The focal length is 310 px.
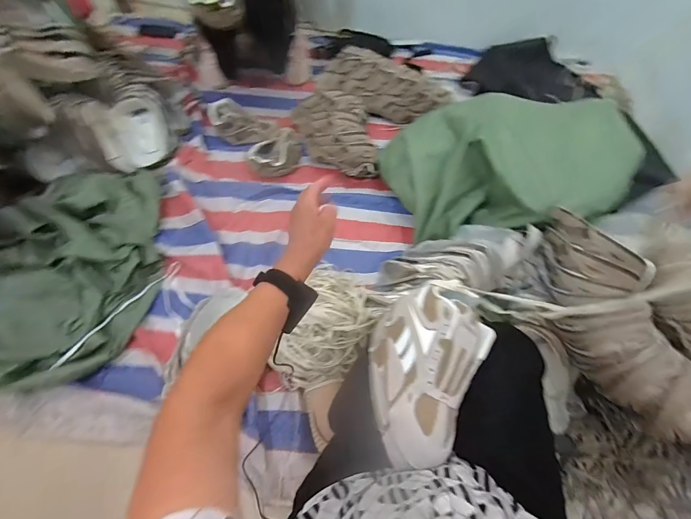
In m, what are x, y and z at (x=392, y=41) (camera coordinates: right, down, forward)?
(0.225, -1.035, 1.476)

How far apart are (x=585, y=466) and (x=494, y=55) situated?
1.453m

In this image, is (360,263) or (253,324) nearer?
(253,324)

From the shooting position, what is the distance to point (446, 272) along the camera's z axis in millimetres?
784

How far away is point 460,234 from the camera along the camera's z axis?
1.005m

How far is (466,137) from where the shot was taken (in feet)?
2.862

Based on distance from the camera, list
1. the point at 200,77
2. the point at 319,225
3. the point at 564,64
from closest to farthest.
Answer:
the point at 319,225
the point at 200,77
the point at 564,64

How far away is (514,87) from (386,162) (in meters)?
0.801

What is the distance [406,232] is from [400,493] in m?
0.790

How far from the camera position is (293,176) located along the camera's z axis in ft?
3.706

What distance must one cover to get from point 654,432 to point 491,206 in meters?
0.615

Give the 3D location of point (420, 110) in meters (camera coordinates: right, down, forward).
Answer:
(0.287, -0.571, 1.191)

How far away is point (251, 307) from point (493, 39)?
238.2 cm

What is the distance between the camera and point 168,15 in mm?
1550

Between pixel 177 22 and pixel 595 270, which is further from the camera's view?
pixel 177 22

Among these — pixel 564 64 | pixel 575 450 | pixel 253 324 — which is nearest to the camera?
pixel 253 324

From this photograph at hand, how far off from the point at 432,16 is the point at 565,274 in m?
2.098

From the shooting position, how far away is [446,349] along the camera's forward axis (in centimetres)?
41.0

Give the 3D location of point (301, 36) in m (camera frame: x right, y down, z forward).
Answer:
(-0.178, -0.906, 1.264)

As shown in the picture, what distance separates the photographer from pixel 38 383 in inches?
28.12

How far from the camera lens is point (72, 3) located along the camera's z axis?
1325mm

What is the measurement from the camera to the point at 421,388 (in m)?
0.405
